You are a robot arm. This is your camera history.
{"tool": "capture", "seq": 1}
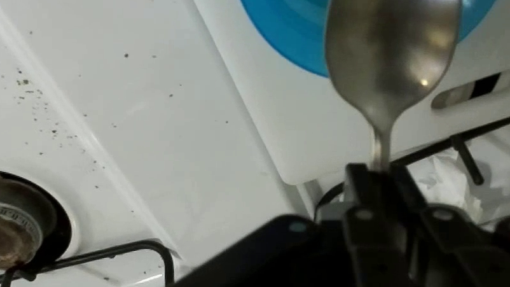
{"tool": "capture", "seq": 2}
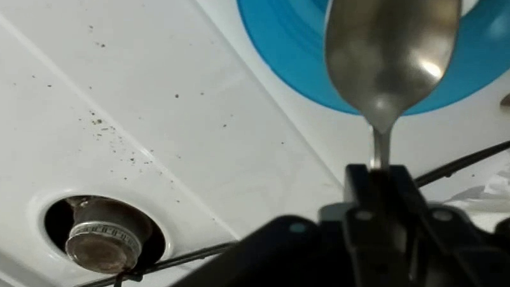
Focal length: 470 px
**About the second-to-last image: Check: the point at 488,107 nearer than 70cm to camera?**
Yes.

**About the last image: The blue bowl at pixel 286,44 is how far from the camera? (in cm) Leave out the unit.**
20.4

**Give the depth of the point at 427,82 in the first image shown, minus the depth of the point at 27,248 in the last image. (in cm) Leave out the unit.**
-28.2

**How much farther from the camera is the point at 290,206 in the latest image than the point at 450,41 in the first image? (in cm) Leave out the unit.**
18.3

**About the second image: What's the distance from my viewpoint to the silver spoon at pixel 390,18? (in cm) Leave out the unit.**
15.0

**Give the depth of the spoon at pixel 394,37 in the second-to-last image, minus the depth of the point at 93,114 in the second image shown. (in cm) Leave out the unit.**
-17.8

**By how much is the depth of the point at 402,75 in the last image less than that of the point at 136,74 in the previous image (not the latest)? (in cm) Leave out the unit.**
12.4

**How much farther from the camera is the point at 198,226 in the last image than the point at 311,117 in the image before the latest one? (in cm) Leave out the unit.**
11.0

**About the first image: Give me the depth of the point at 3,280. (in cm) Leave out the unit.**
35.9

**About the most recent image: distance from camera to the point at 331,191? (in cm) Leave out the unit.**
31.8

